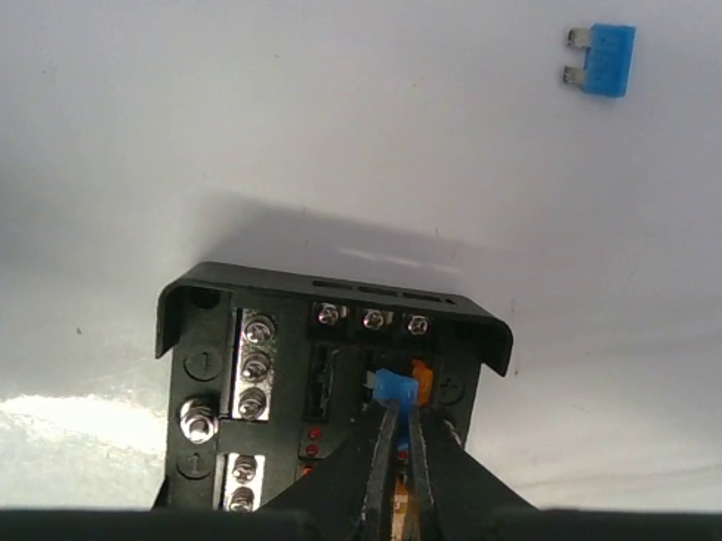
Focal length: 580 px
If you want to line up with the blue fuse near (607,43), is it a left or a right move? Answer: Right.
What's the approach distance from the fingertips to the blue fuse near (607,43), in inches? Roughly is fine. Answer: 4 inches.
